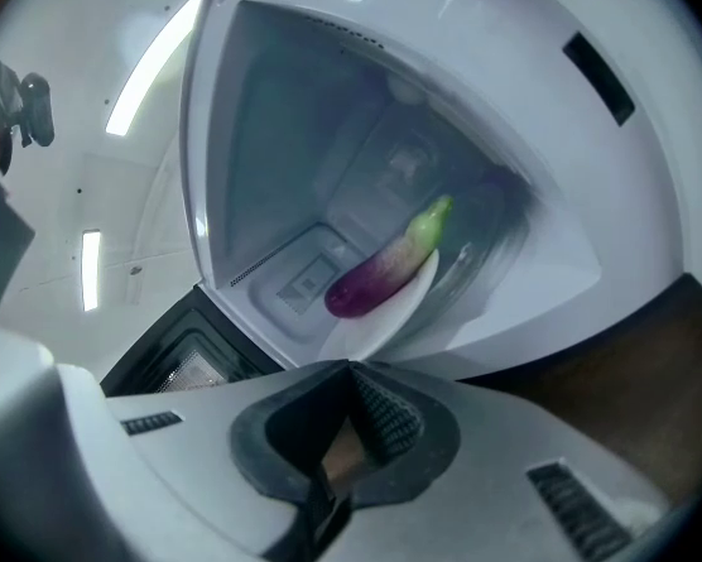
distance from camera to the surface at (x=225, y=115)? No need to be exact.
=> 72 millimeters
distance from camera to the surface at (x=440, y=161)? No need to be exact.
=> 243 millimeters
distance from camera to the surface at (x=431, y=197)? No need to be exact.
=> 291 millimeters
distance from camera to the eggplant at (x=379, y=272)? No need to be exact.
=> 142 millimeters
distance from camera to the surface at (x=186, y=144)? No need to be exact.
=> 84 millimeters
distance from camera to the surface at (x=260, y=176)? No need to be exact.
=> 149 millimeters
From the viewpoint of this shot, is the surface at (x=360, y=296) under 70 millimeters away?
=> No
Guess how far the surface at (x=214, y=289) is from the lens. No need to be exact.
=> 224 millimeters
